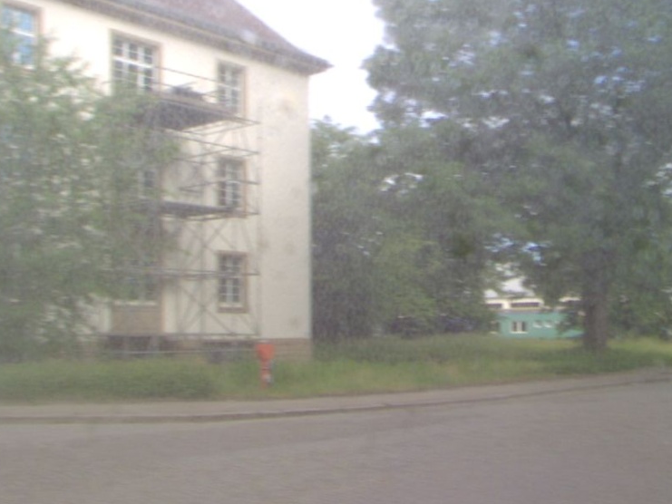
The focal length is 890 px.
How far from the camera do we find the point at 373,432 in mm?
12654

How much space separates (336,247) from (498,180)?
2518 centimetres

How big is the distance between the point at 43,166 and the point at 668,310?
155 feet

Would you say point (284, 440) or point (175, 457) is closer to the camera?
point (175, 457)

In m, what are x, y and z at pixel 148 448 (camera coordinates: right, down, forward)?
(-2.35, 2.38, 11.18)

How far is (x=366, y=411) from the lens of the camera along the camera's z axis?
56.7 ft

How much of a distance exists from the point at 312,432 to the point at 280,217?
78.4 ft

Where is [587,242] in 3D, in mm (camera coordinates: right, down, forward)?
(7928, -290, 27706)

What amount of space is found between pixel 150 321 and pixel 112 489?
76.6 ft

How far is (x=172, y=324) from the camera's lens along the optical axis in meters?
32.1

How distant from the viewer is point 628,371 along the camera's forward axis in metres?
29.1

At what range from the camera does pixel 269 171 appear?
35892 mm

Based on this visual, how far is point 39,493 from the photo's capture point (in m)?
8.20

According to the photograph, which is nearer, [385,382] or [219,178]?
[385,382]

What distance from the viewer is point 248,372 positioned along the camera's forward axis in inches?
802

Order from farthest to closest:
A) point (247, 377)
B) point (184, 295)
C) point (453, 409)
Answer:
1. point (184, 295)
2. point (247, 377)
3. point (453, 409)

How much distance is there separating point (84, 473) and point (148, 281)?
16.8m

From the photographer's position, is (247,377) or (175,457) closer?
(175,457)

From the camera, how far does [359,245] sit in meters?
51.5

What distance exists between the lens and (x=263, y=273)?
35310mm

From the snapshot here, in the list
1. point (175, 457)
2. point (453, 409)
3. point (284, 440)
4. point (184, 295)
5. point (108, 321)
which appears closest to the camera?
point (175, 457)

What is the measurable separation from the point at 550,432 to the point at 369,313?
36.9 m

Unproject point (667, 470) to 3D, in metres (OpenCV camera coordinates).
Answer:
(3.67, 2.33, 9.52)
